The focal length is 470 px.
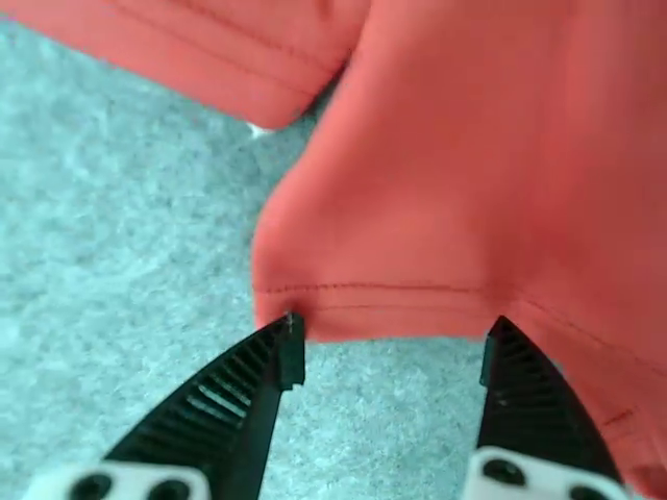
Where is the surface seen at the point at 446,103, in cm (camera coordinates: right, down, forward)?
(2.7, -3.1, 10.3)

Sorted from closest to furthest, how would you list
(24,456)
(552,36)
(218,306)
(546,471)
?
(546,471) → (552,36) → (218,306) → (24,456)

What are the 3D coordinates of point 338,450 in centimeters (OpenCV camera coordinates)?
(0.5, 6.9, 15.9)

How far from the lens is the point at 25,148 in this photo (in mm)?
108

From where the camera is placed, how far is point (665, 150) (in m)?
0.11

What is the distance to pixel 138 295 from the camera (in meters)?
0.13

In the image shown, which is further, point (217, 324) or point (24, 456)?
point (24, 456)

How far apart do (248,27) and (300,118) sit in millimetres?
21

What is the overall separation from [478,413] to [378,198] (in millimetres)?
82

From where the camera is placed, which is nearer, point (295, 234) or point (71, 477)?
point (71, 477)

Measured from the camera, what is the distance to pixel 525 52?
100mm

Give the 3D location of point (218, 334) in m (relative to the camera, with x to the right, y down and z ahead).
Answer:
(-0.030, 0.026, 0.135)

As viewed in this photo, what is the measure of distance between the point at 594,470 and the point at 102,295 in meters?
0.12

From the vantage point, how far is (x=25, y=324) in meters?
0.13

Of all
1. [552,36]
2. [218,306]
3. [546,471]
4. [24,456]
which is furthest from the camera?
[24,456]

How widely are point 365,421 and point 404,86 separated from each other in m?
0.10

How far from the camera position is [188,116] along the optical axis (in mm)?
105

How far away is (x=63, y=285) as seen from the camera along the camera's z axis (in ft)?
0.41

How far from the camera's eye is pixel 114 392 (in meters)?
0.15

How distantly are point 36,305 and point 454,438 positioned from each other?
13.2 cm

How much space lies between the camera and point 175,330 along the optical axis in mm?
134
